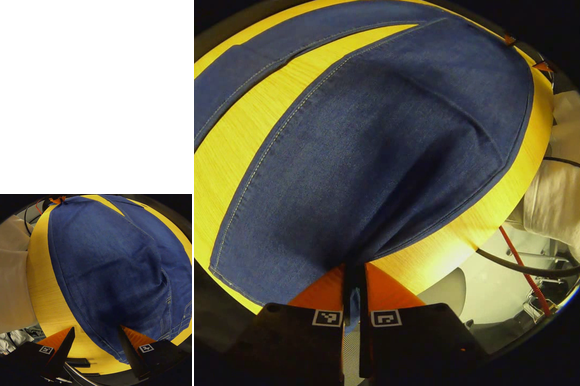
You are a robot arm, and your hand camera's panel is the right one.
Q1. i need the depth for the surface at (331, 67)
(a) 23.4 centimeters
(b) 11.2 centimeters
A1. (b) 11.2 centimeters

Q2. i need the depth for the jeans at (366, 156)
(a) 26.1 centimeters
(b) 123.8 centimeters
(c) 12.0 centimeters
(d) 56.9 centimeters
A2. (c) 12.0 centimeters

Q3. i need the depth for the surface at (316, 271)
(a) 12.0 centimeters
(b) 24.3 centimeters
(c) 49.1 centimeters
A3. (a) 12.0 centimeters

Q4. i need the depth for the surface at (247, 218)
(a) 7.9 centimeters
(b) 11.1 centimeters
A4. (b) 11.1 centimeters

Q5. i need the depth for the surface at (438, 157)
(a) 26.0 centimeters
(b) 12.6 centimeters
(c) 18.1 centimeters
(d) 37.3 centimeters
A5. (b) 12.6 centimeters

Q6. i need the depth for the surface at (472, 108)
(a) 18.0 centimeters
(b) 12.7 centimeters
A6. (b) 12.7 centimeters

